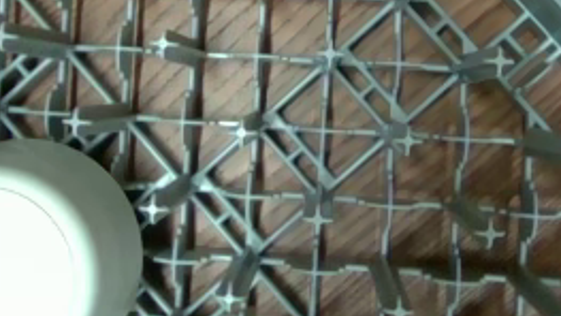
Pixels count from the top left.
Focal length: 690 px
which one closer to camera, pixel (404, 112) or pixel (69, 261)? pixel (69, 261)
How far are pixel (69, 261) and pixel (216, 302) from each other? about 10.6 centimetres
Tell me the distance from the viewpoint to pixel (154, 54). about 39.0 centimetres
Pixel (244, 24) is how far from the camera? about 38.8 centimetres
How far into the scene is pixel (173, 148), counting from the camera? about 39.2 centimetres
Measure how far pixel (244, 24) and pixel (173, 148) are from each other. about 8.0 centimetres
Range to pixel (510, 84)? about 37.9 centimetres
